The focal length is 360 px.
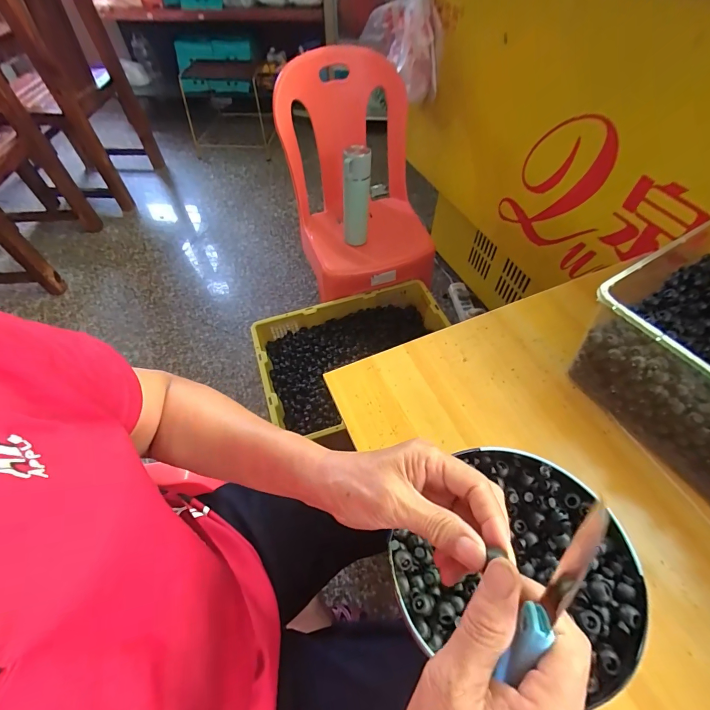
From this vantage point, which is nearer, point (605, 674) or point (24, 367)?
point (24, 367)

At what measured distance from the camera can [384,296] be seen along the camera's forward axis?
960mm

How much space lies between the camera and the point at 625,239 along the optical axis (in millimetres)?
630

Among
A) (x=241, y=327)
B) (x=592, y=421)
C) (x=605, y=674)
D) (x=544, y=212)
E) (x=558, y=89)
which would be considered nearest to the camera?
(x=605, y=674)

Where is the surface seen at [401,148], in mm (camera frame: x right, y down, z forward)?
(136, -595, 1029)

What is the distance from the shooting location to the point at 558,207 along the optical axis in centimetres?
73.1

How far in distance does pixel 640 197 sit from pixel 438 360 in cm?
45.6

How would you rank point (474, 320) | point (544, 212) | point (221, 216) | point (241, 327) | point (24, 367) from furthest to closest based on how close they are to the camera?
point (221, 216) → point (241, 327) → point (544, 212) → point (474, 320) → point (24, 367)

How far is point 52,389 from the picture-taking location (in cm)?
22.5

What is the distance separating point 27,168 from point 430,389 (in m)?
1.923

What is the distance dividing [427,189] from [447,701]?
6.181ft

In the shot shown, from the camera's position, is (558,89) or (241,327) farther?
(241,327)

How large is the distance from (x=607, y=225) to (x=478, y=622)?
72.8 cm

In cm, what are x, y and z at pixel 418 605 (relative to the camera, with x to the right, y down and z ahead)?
(5.2, 20.4, 29.1)

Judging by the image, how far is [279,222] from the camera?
58.56 inches

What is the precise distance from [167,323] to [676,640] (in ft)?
4.372

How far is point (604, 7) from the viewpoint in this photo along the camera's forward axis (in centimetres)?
72.2

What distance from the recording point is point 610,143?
607mm

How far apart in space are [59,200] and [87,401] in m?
1.844

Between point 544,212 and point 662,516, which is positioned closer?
point 662,516

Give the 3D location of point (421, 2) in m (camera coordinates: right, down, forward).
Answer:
(0.156, -0.821, 0.830)

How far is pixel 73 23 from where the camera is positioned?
1455 millimetres

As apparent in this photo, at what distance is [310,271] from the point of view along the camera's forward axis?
1337mm
